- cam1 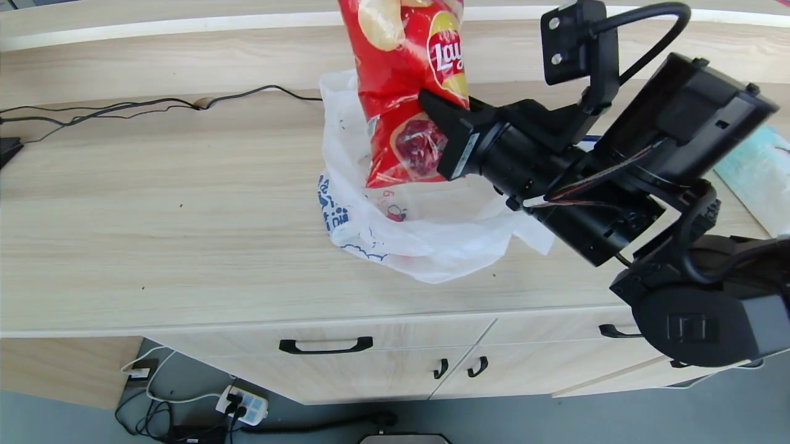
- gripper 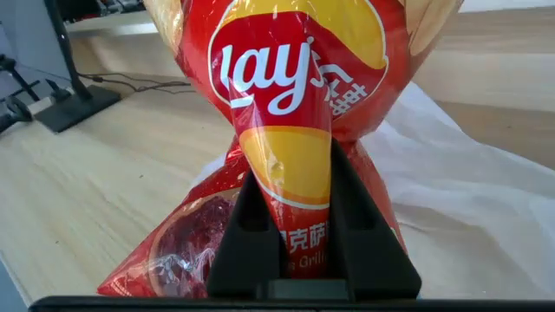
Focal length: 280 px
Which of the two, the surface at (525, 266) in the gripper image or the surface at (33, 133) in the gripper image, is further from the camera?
the surface at (33, 133) in the gripper image
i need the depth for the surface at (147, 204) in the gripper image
about 39.8 cm
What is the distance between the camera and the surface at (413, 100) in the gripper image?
about 26.0 cm
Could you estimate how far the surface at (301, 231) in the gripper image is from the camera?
about 7.5 cm
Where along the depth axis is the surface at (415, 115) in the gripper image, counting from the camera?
about 25.9 cm
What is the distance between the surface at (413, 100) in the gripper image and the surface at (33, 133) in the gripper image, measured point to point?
about 84.6 cm
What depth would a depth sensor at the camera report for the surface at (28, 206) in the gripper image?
about 45.9 cm
